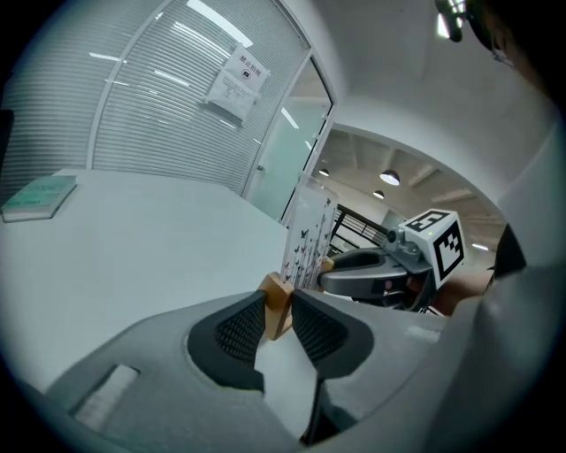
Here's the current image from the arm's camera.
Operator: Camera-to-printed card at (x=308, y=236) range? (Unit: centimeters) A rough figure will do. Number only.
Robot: 12
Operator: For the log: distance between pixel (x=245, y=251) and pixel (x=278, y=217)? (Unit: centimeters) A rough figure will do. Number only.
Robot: 187
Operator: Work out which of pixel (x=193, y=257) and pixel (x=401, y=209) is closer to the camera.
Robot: pixel (x=193, y=257)
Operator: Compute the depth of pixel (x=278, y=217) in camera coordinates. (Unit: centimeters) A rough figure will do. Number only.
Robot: 220
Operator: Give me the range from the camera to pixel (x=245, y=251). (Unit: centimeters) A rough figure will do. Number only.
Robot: 34
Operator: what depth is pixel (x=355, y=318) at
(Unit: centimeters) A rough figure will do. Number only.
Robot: 6
